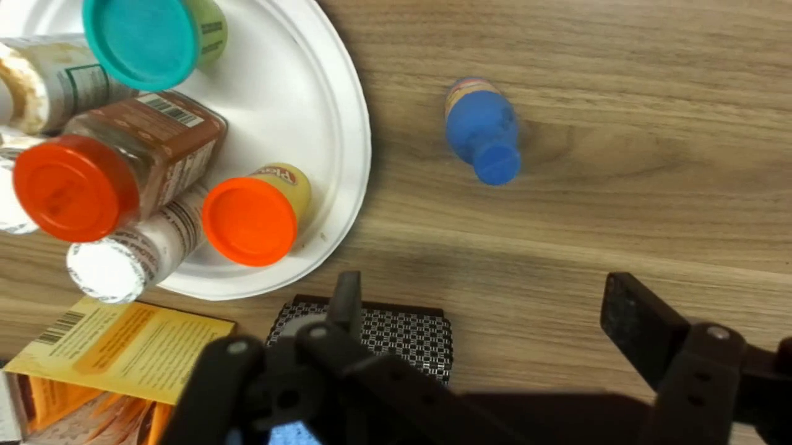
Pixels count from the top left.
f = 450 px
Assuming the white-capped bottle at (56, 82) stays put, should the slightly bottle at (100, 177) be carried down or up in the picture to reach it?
up

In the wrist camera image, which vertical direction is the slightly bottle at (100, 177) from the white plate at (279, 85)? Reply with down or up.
down

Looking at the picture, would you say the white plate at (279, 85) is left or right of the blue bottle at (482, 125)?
left

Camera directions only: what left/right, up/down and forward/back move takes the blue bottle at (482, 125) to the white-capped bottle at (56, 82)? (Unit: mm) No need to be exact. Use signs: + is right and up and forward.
-189, 25, 23

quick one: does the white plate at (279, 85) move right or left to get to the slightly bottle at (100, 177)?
left

